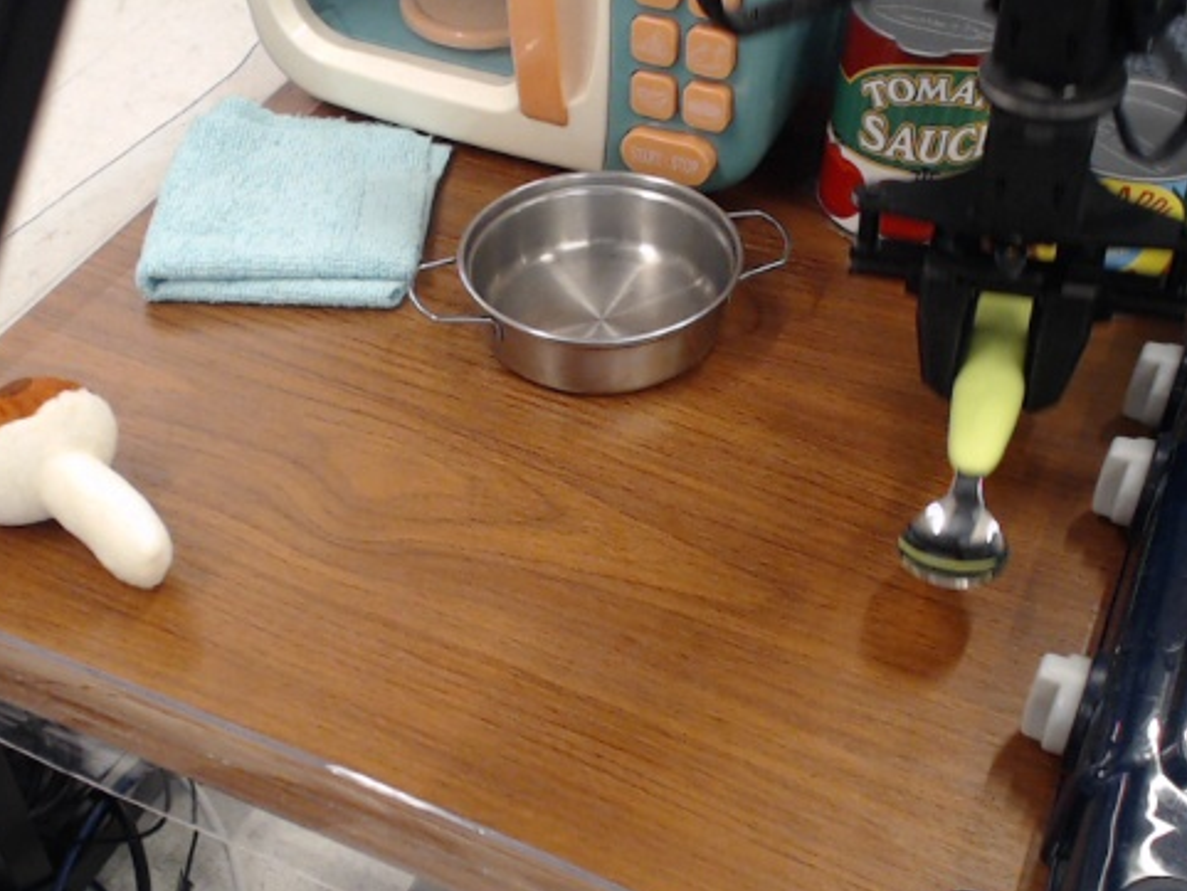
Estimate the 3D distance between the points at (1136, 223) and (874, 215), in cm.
7.6
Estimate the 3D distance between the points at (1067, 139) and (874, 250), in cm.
7.1
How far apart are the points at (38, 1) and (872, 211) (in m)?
0.342
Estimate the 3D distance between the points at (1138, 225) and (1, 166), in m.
0.364
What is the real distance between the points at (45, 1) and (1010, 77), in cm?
31.9
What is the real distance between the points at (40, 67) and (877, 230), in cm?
34.5
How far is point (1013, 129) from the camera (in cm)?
42.2
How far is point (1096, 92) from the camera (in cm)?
41.0
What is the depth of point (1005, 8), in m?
0.406
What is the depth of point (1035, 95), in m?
0.411
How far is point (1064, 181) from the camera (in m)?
0.427
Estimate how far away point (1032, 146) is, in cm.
42.4
